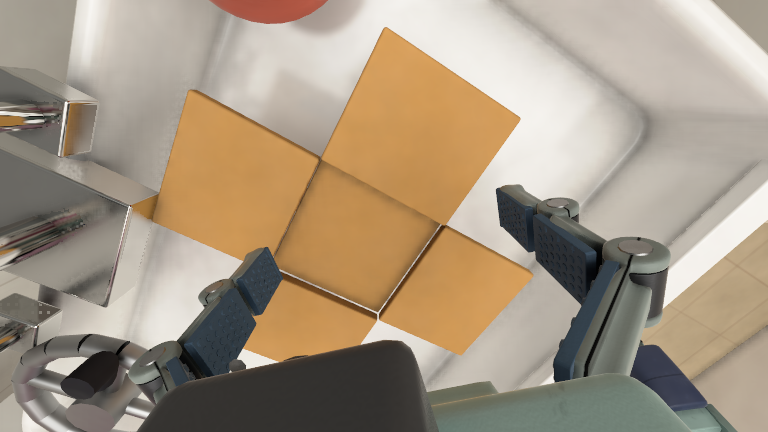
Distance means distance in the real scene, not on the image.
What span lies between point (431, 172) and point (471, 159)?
3.0 cm

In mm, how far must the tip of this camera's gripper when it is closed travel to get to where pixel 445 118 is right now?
93

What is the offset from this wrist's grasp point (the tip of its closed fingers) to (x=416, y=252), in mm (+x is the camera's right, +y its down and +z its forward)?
(29, 20, 75)

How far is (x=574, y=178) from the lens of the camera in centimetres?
33.8

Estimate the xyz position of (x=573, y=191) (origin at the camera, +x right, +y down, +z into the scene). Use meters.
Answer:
(0.230, -0.030, 0.345)

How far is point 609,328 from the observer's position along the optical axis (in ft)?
0.236

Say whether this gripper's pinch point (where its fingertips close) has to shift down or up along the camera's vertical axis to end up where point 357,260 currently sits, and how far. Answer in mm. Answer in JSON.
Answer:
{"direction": "down", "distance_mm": 27}

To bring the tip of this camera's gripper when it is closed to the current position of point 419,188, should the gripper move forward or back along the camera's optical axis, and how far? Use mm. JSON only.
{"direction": "forward", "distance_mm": 43}

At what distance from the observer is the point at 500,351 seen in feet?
1.184

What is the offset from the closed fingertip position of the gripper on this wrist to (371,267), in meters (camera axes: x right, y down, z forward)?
(-0.010, 0.034, 0.081)

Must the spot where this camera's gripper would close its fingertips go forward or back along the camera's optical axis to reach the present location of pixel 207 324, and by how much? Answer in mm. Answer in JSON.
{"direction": "back", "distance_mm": 57}

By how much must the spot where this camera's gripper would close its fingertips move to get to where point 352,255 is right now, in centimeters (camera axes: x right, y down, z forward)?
(-2.7, 2.3, 7.6)

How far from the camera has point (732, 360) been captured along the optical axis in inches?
57.48

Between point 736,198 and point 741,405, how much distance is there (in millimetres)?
2069

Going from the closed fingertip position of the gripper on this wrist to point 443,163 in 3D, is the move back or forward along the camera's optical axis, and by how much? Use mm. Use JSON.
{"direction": "forward", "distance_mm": 35}

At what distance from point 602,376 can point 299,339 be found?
0.272m

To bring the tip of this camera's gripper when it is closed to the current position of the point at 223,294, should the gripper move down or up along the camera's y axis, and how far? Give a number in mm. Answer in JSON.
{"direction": "down", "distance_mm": 26}

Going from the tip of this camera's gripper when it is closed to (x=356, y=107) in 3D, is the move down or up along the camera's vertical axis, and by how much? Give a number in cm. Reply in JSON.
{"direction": "up", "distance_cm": 8.5}

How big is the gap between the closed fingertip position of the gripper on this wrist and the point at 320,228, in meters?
0.084

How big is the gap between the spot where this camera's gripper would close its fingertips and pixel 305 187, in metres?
0.079
